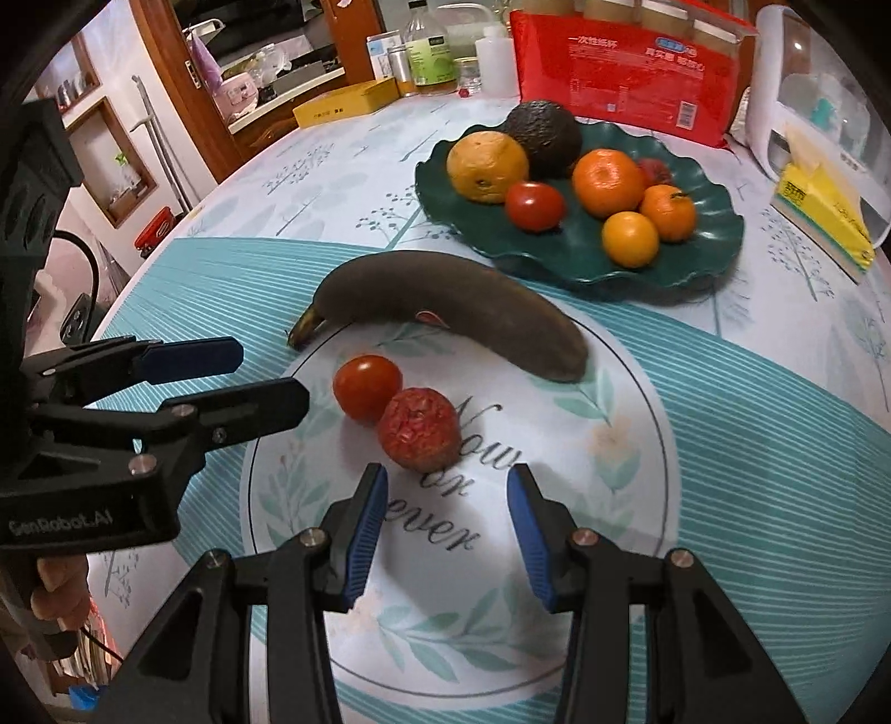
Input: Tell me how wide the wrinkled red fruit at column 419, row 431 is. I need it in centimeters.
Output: 3.1 cm.
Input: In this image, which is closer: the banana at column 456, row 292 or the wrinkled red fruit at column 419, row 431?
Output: The wrinkled red fruit.
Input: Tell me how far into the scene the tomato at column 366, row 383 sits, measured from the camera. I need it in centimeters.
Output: 13.5 cm.
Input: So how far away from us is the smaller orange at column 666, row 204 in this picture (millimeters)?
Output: 150 mm.
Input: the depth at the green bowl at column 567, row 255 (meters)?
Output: 0.172 m.
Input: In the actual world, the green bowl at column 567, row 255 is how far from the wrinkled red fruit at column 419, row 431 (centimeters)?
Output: 12.9 cm.
